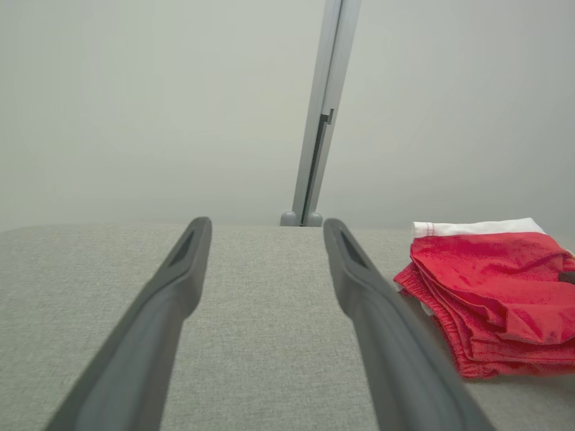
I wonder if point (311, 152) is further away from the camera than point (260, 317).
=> Yes
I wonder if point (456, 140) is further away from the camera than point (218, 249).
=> Yes
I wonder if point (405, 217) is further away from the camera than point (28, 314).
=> Yes
